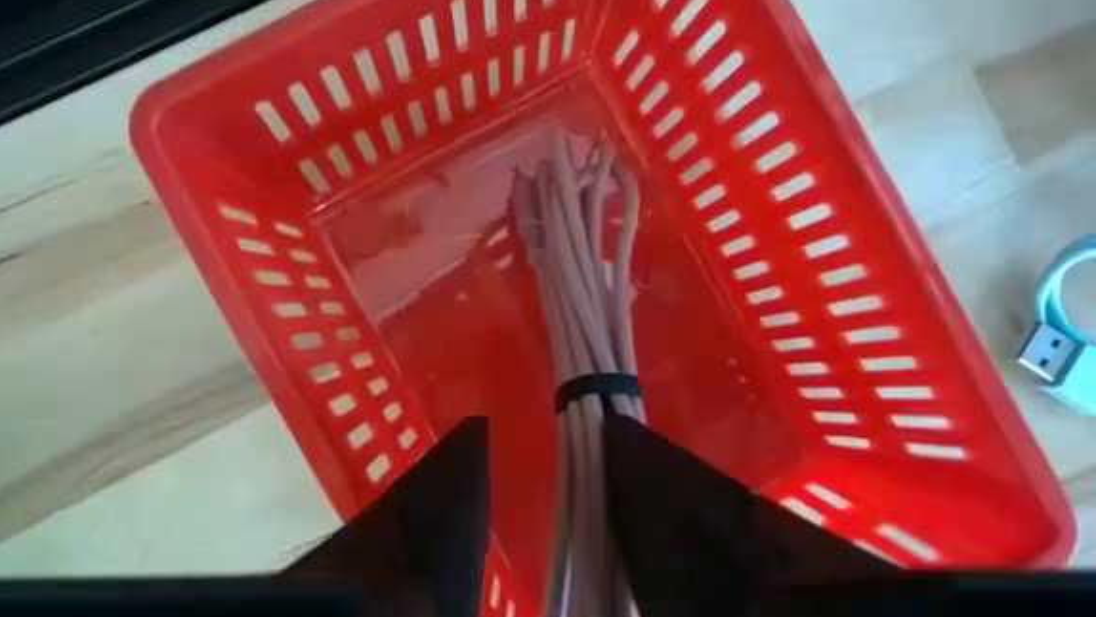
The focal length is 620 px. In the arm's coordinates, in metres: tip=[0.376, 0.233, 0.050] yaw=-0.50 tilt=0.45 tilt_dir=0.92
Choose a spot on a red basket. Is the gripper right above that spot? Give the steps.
Red basket: at (352, 161)
Going straight down, the gripper lands at: (555, 441)
Gap right in the picture ~ -0.042 m
Gap up in the picture ~ 0.062 m
Picture right, in the arm's axes = (cos(yaw), sin(yaw)) = (cos(-0.50), sin(-0.50)) = (0.878, -0.479)
Picture up, in the arm's axes = (-sin(yaw), cos(yaw)) = (0.479, 0.878)
Move = gap right * picture right + gap up * picture up = -0.042 * (0.878, -0.479) + 0.062 * (0.479, 0.878) = (-0.007, 0.075) m
Goal = tip + move = (0.376, 0.233) + (-0.007, 0.075) = (0.369, 0.308) m
Distance to move = sqrt((-0.007)**2 + 0.075**2) = 0.075 m
Lined up (within 0.02 m)? 0.075 >= 0.02, so no
